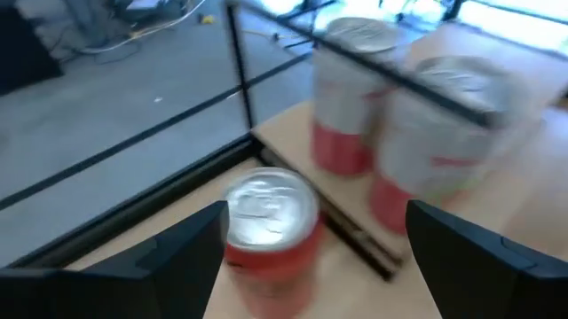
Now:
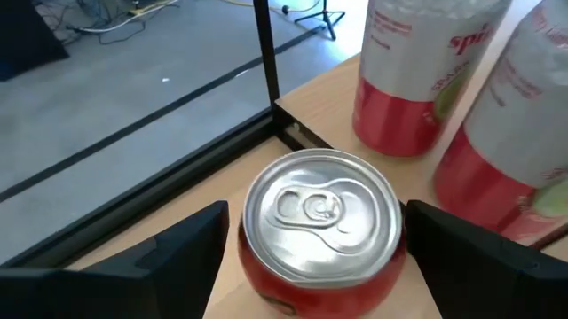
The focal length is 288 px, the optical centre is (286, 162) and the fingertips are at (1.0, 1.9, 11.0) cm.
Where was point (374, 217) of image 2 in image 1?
[298, 211]
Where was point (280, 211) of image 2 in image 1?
[240, 207]
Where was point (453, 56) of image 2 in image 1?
[366, 105]
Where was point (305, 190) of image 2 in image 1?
[257, 194]
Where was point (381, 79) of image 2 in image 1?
[325, 118]
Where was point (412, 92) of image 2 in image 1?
[345, 128]
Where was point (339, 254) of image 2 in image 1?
[276, 233]
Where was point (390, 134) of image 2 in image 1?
[336, 157]
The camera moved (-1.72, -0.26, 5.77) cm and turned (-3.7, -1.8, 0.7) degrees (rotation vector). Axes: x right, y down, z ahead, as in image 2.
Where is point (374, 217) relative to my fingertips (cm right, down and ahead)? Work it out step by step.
Same point in image 1: (298, 211)
Lens distortion: small
Without the rotation = (298, 211) rotated by (3.7, 1.8, -0.7) degrees = (307, 192)
Shift in x = 307 − 374 = -67 px
Pixels from centre = 307 − 286 = 21 px
Depth = (focal length × move right − pixels from centre × move ahead) / shift = (288 × (-1.72) − 21 × 5.77) / (-67) = (-495.36 − 121.17) / (-67) = -616.53 / (-67) = 9.2 cm
Right of the camera = (x − centre x) × depth / focal length = (374 − 286) × 9.2 / 288 = 2.8 cm
Down from the camera = (y − centre y) × depth / focal length = (217 − 162) × 9.2 / 288 = 1.8 cm
From the fingertips = (right, down, depth) − fingertips = (2.8, 1.8, 9.2) − (1.0, 1.9, 11.0) = (1.8, -0.1, -1.8) cm
Would the fingertips close on that exact spot? yes
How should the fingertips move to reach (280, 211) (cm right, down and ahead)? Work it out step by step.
Same point in image 1: (240, 207)
Lens distortion: small
Without the rotation = (240, 207) rotated by (3.7, 1.8, -0.7) degrees = (250, 188)
Shift in x = 250 − 280 = -30 px
Pixels from centre = 250 − 286 = -36 px
Depth = (focal length × move right − pixels from centre × move ahead) / shift = (288 × (-1.72) − (-36) × 5.77) / (-30) = (-495.36 − (-207.72)) / (-30) = -287.64 / (-30) = 9.6 cm
Right of the camera = (x − centre x) × depth / focal length = (280 − 286) × 9.6 / 288 = -0.2 cm
Down from the camera = (y − centre y) × depth / focal length = (211 − 162) × 9.6 / 288 = 1.6 cm
From the fingertips = (right, down, depth) − fingertips = (-0.2, 1.6, 9.6) − (1.0, 1.9, 11.0) = (-1.2, -0.3, -1.4) cm
Would the fingertips close on that exact spot? yes
